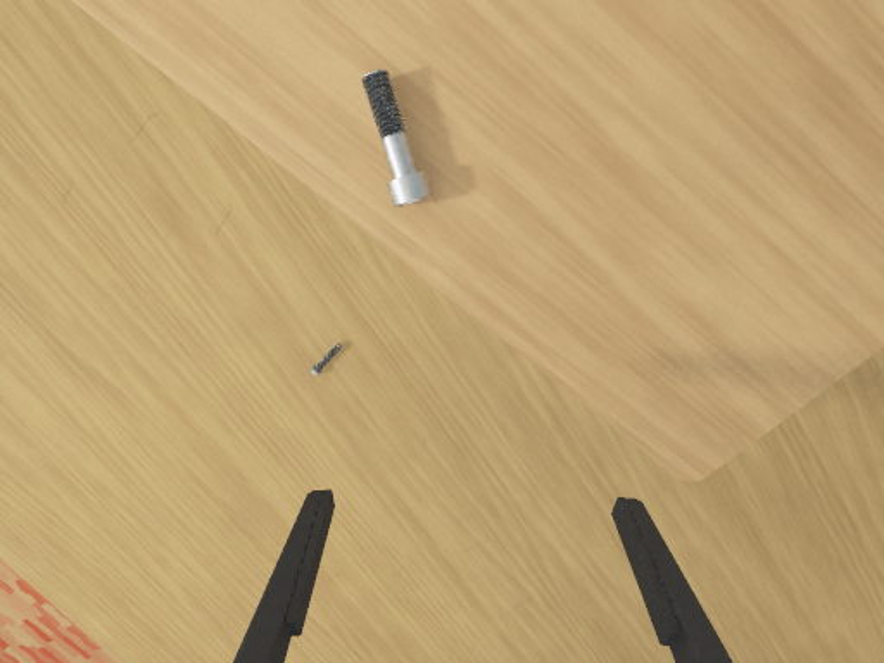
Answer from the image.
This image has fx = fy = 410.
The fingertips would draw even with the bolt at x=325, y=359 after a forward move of 0.079 metres.
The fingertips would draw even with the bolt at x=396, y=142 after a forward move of 0.084 metres.
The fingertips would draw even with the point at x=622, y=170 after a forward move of 0.086 metres.
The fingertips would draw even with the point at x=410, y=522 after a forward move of 0.059 metres.
